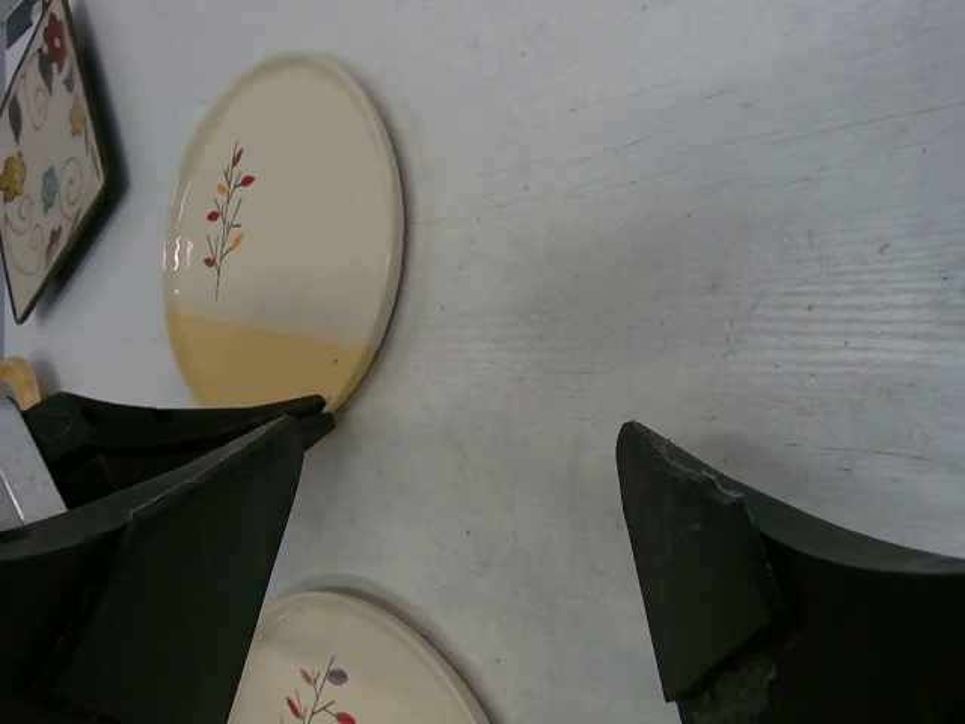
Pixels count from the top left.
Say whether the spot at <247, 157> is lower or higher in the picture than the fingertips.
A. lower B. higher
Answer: B
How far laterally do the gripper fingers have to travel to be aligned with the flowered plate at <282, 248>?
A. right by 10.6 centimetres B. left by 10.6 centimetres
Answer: B
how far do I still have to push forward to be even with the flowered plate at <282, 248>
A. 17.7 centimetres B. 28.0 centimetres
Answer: A
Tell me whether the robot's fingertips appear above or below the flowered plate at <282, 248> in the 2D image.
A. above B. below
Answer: B
